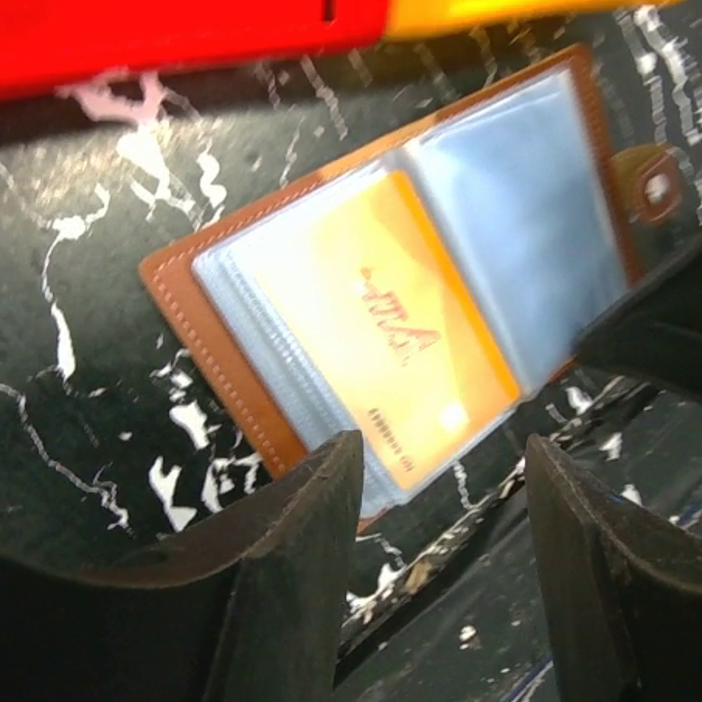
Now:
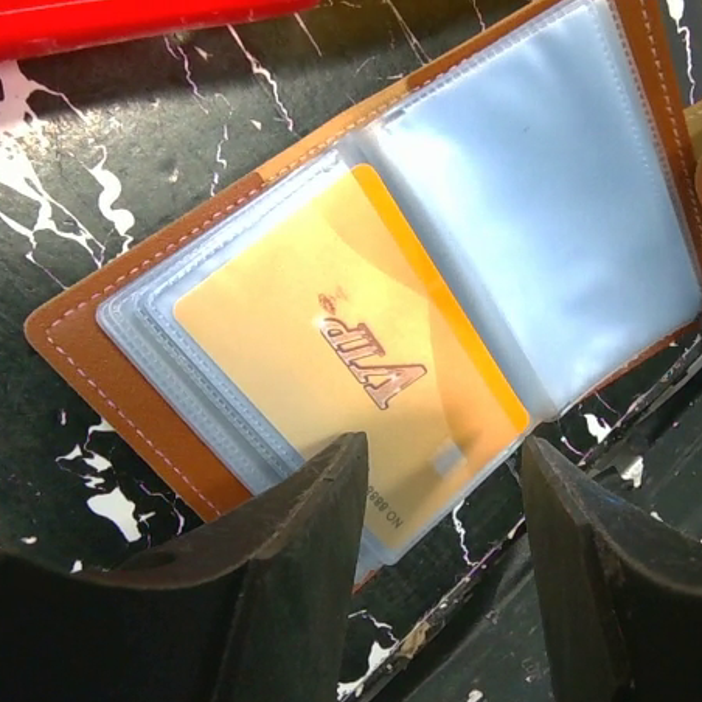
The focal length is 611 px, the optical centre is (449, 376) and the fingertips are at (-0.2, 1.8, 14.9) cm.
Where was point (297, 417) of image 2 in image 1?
[335, 362]
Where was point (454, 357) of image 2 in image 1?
[461, 329]
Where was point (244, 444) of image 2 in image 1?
[291, 378]
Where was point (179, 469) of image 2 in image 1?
[236, 393]
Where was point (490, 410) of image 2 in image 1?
[489, 380]
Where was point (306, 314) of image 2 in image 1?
[349, 279]
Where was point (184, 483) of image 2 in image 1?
[237, 407]
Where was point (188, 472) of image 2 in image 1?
[243, 397]
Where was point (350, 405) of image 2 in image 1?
[377, 358]
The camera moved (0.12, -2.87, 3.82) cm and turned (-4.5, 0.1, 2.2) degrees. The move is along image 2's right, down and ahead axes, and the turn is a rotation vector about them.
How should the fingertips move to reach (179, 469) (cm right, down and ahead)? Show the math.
Match in image 1: (236, 393)
Lens distortion: small
Without the rotation = (236, 393) rotated by (4.5, -0.1, -2.2) degrees = (235, 353)
Parallax in y = 353 − 469 = -116 px
Pixels from centre = 353 − 376 = -23 px
Depth = (focal length × move down − pixels from centre × move ahead) ÷ parallax = (611 × (-2.87) − (-23) × 3.82) ÷ (-116) = (-1753.57 − (-87.86)) ÷ (-116) = -1665.71 ÷ (-116) = 14.4 cm
Right of the camera = (x − centre x) × depth ÷ focal length = (179 − 449) × 14.4 ÷ 611 = -6.4 cm
Down from the camera = (y − centre y) × depth ÷ focal length = (469 − 376) × 14.4 ÷ 611 = 2.2 cm
Offset = (right, down, depth) − fingertips = (-6.4, 2.2, 14.4) − (-0.2, 1.8, 14.9) = (-6.2, 0.4, -0.5) cm
Between the fingers? no
